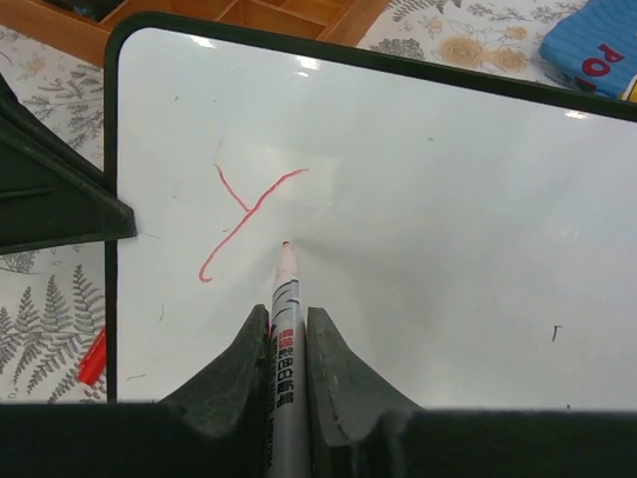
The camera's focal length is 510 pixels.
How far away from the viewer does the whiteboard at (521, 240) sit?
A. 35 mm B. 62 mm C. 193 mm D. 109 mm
C. 193 mm
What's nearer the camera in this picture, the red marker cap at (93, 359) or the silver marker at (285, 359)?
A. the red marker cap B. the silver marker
B. the silver marker
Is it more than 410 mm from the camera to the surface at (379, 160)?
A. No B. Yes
A. No
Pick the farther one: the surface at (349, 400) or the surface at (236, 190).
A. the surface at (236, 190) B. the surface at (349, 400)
A. the surface at (236, 190)
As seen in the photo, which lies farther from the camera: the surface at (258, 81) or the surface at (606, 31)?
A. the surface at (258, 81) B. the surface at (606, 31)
B. the surface at (606, 31)
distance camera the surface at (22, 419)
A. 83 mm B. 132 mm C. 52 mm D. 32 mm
D. 32 mm
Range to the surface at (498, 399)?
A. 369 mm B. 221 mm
B. 221 mm
